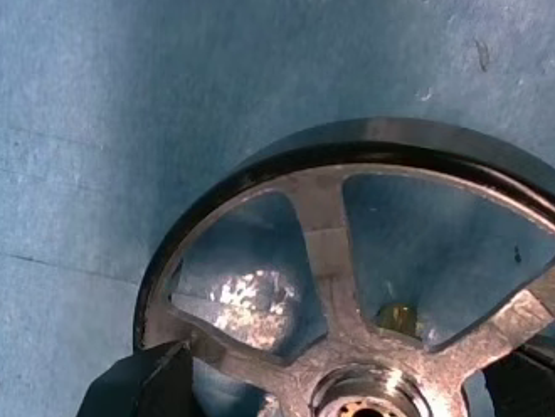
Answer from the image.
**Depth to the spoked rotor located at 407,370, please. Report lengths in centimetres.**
I'd say 10 cm.

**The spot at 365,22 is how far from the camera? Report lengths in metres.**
Around 0.11 m.

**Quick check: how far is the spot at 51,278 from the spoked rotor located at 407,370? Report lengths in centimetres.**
approx 7 cm

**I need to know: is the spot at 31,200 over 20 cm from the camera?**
No.

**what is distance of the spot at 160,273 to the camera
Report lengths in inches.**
4 in from the camera.

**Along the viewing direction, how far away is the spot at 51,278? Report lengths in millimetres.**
Roughly 121 mm from the viewpoint.

